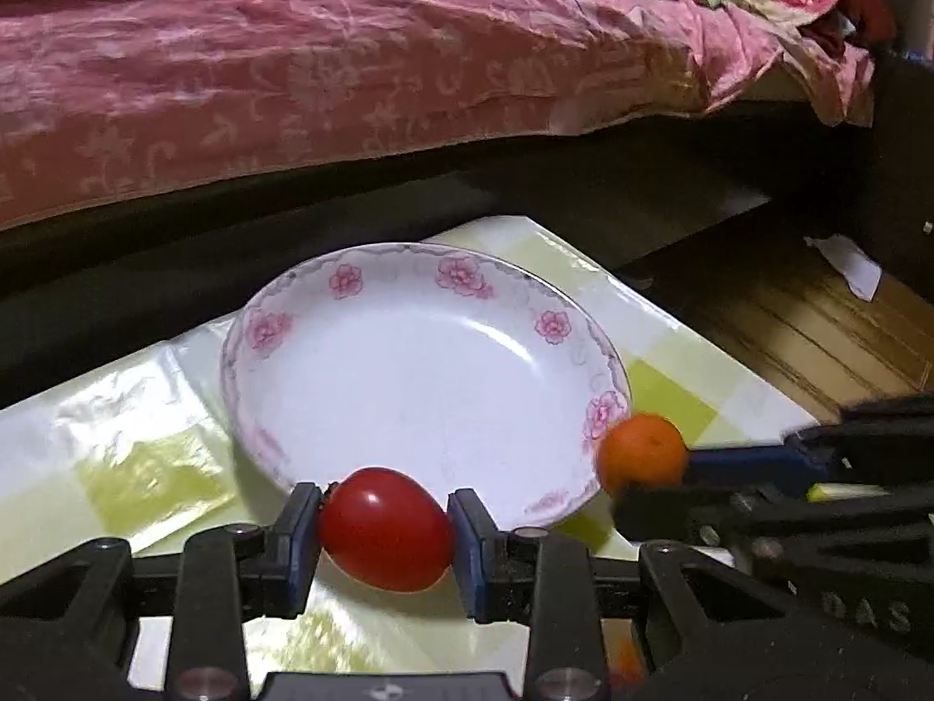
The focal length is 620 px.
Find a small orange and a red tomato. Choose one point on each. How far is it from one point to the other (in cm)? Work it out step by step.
Small orange: at (639, 449), depth ≈ 19.6 cm
Red tomato: at (387, 532), depth ≈ 13.6 cm
Gap in the image plane ≈ 8.7 cm
Depth gap = 19.6 - 13.6 = 6.0 cm
Straight-line distance = √(gap in the image plane² + depth gap²) = √(8.7² + 6.0²) = 10.6 cm
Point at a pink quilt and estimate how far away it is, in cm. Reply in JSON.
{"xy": [19, 42], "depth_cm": 22.0}
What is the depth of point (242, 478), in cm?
25.8
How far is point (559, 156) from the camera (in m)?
0.44
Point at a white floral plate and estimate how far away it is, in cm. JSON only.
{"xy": [447, 367], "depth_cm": 31.0}
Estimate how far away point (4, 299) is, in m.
0.25
